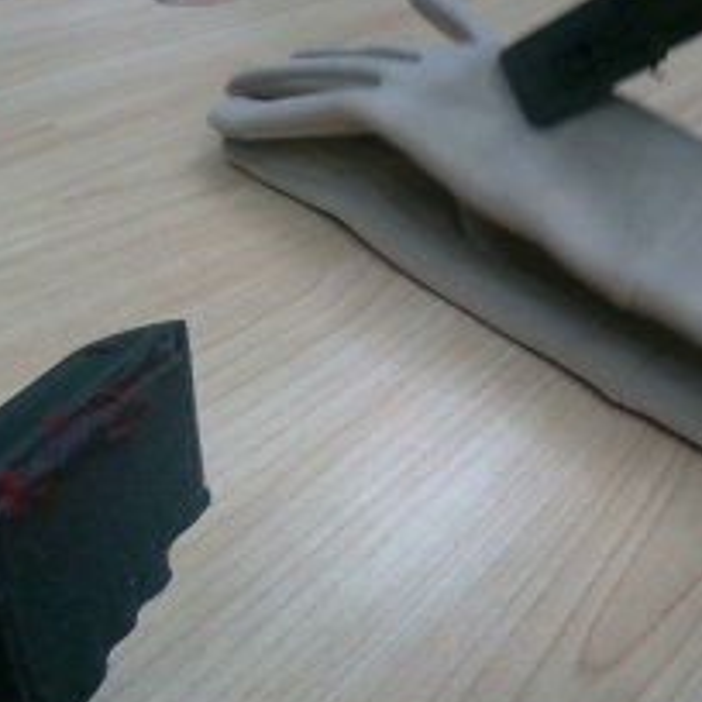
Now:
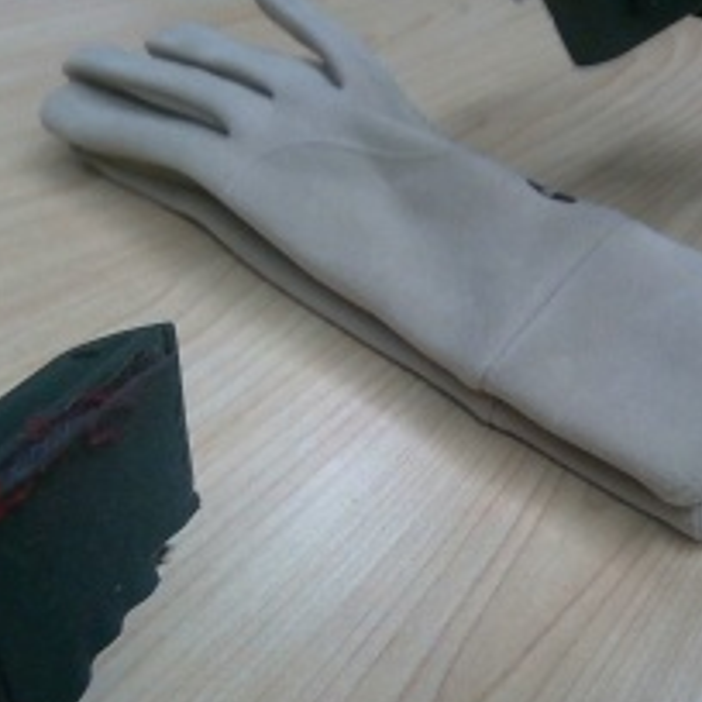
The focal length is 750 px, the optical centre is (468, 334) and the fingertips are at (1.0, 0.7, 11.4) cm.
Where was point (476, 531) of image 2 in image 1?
[612, 504]
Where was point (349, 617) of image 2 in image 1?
[501, 574]
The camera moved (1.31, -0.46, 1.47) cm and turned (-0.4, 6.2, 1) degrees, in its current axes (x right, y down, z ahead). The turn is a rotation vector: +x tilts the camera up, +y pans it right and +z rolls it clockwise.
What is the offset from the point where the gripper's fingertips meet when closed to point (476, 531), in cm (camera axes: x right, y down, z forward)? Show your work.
In image 1: (612, 504)
Lens distortion: small
With the camera's turn undone = (612, 504) rotated by (0.4, -6.2, -1) degrees = (532, 494)
Parallax in x = 532 - 476 = 56 px
Pixels from centre = 532 - 468 = 64 px
Depth = (focal length * move right - pixels from centre * move ahead) / parallax = (750 * 1.31 - 64 * 1.47) / 56 = (982.5 - 94.08) / 56 = 888.42 / 56 = 15.9 cm
Right of the camera = (x - centre x) * depth / focal length = (476 - 468) * 15.9 / 750 = 0.2 cm
Down from the camera = (y - centre y) * depth / focal length = (531 - 334) * 15.9 / 750 = 4.2 cm
Offset = (right, down, depth) - fingertips = (0.2, 4.2, 15.9) - (1.0, 0.7, 11.4) = (-0.8, 3.5, 4.5) cm
Would closing now pinch that exact spot? no
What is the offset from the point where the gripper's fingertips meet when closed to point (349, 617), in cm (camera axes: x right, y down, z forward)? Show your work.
In image 1: (501, 574)
Lens distortion: small
With the camera's turn undone = (501, 574) rotated by (0.4, -6.2, -1) degrees = (424, 569)
Parallax in x = 424 - 349 = 75 px
Pixels from centre = 424 - 468 = -44 px
Depth = (focal length * move right - pixels from centre * move ahead) / parallax = (750 * 1.31 - (-44) * 1.47) / 75 = (982.5 - (-64.68)) / 75 = 1047.18 / 75 = 14.0 cm
Right of the camera = (x - centre x) * depth / focal length = (349 - 468) * 14.0 / 750 = -2.2 cm
Down from the camera = (y - centre y) * depth / focal length = (617 - 334) * 14.0 / 750 = 5.3 cm
Offset = (right, down, depth) - fingertips = (-2.2, 5.3, 14.0) - (1.0, 0.7, 11.4) = (-3.2, 4.6, 2.6) cm
Would closing now pinch that exact spot? no
